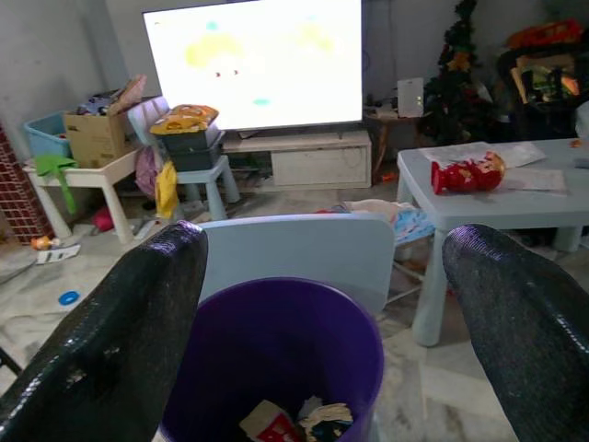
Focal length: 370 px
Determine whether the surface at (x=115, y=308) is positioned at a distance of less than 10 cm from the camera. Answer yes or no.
Yes
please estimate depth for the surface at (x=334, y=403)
62.3 cm
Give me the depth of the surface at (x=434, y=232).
99.4 cm
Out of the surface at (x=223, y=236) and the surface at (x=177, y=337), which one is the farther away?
The surface at (x=223, y=236)
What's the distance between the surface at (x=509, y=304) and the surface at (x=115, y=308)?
7.2 cm
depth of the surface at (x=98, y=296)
6.3 cm
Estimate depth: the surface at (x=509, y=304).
7.2 cm
